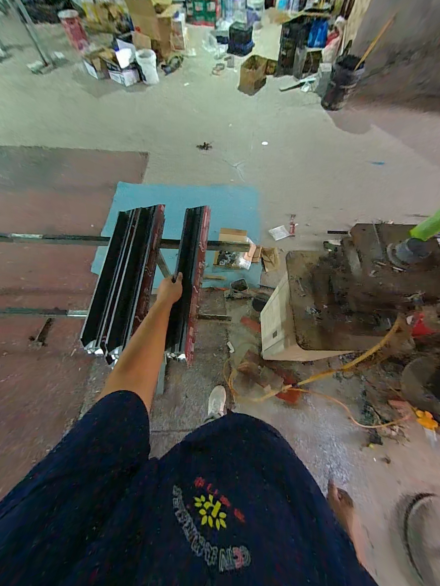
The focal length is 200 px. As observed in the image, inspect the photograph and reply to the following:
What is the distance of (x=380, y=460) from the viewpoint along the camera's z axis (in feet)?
4.27

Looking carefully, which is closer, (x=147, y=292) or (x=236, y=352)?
(x=147, y=292)

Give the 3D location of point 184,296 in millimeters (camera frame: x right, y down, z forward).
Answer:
(-116, 11, 641)

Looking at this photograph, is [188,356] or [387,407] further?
[387,407]

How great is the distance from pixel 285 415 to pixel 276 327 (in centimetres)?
71.9

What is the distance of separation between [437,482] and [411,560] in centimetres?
45.0

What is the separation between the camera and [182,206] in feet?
7.26

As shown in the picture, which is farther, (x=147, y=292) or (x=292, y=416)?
(x=292, y=416)

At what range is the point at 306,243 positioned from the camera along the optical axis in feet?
6.68

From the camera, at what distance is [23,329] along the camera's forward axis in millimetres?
932

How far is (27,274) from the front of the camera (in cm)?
111.9

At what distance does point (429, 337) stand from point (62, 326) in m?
2.09

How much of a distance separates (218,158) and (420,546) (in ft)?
11.87

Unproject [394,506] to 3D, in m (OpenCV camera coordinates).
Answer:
(1.074, 1.315, 1.229)

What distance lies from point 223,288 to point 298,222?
1187 mm

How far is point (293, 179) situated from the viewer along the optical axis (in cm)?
209.4

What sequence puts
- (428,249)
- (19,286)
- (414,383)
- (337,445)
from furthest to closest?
(337,445) > (414,383) > (19,286) > (428,249)

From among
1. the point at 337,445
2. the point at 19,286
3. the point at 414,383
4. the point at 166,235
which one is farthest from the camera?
the point at 166,235

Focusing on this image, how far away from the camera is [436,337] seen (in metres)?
1.25

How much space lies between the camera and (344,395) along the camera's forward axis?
4.760 ft

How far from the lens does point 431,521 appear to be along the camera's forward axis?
47.05 inches

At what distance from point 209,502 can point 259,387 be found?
1.35 metres

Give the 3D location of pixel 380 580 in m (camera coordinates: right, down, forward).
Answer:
(0.883, 1.581, 1.099)
